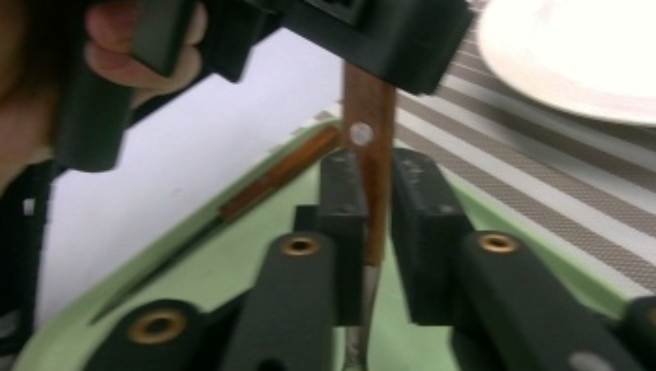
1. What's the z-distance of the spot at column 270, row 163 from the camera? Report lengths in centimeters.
Roughly 28.8 centimeters.
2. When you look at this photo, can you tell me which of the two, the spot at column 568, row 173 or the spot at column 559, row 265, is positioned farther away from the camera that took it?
The spot at column 568, row 173.
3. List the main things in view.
Gripper, hand, wooden-handled utensils, tray, plate, striped mat
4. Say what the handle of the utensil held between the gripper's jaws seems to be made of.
It seems to be made of brown wood.
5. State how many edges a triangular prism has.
Nine edges
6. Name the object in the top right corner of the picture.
It is a white plate, only partly in view.
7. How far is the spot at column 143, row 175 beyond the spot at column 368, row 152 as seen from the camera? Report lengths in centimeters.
Roughly 27.1 centimeters.
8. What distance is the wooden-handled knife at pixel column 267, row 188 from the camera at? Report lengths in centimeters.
Roughly 27.5 centimeters.
